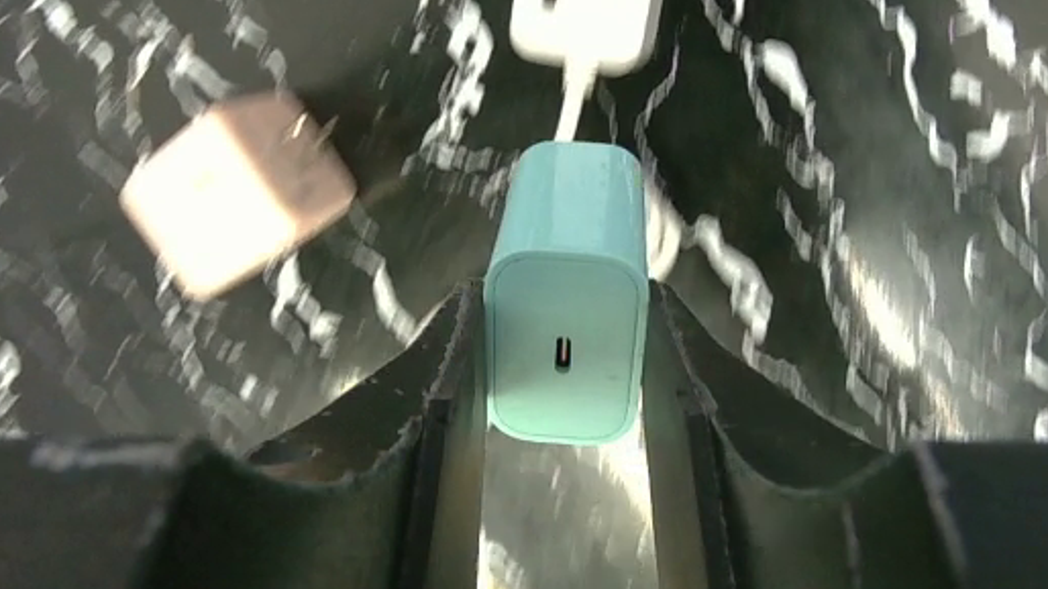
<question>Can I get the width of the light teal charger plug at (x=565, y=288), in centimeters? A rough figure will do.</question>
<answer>Approximately 3 centimeters</answer>
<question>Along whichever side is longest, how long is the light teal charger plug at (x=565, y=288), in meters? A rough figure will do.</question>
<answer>Approximately 0.06 meters</answer>
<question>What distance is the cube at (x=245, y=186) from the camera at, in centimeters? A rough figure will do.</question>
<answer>Approximately 30 centimeters</answer>
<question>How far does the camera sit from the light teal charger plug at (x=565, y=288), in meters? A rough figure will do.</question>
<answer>Approximately 0.13 meters</answer>
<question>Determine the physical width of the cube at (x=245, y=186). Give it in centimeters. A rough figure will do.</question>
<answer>Approximately 8 centimeters</answer>
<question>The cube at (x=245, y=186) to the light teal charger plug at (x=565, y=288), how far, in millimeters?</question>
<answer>Approximately 207 millimeters</answer>
